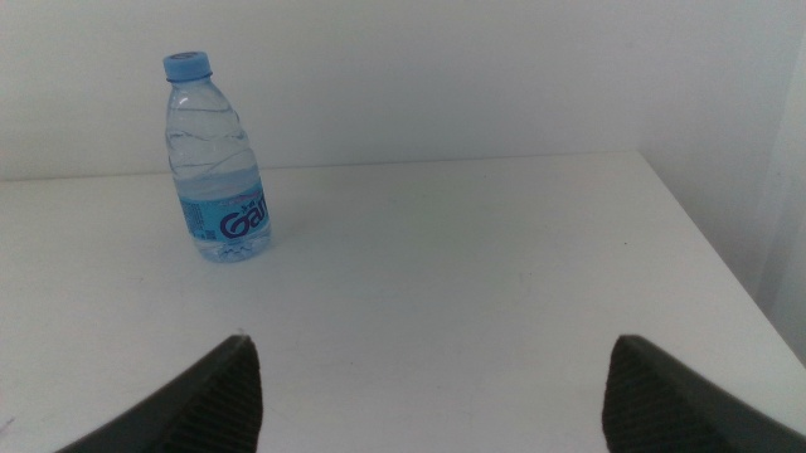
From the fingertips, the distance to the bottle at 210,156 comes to three hundred sixty-six millimetres.
